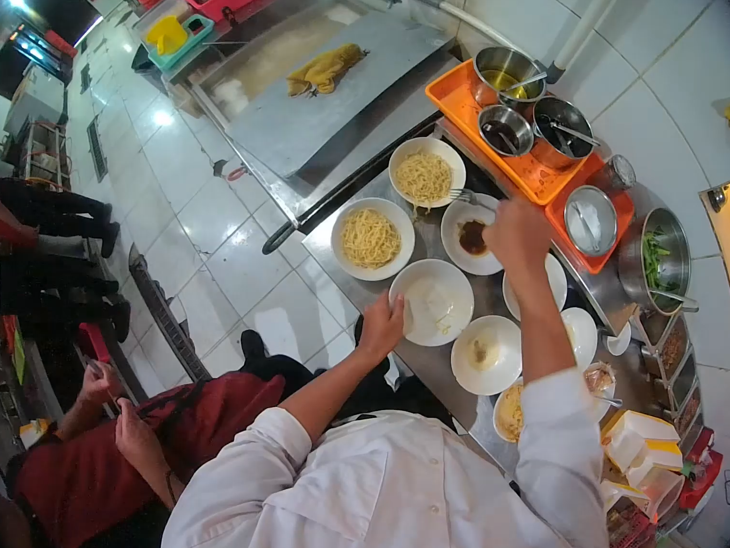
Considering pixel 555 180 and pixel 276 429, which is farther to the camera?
pixel 555 180

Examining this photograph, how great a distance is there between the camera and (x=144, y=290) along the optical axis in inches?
60.03

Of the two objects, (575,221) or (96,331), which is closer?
(575,221)

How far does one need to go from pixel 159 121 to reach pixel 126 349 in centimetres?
173.7

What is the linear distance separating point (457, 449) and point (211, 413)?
537 mm

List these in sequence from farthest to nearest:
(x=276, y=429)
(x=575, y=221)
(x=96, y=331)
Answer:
(x=96, y=331), (x=575, y=221), (x=276, y=429)

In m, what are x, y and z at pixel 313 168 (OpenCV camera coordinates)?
(-0.111, -0.231, 0.612)

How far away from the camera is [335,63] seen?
1.799 feet

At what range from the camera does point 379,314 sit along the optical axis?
508 millimetres

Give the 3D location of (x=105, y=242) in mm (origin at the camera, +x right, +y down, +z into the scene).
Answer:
(-1979, -239, 1607)

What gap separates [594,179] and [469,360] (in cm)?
47.1

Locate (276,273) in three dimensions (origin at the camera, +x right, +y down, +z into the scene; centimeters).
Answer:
(-46.0, -0.1, 150.4)

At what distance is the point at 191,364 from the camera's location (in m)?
1.451

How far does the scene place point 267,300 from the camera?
1.489m

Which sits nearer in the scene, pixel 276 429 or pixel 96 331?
pixel 276 429

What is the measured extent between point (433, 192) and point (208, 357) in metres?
1.490

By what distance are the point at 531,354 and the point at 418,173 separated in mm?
402

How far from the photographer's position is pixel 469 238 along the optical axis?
589 millimetres

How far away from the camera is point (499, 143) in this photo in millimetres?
505

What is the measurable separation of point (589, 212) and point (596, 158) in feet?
0.416

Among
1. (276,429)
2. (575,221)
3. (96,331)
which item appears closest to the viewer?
(276,429)

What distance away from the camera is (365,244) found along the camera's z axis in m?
0.565

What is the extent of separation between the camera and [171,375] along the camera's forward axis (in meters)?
1.409
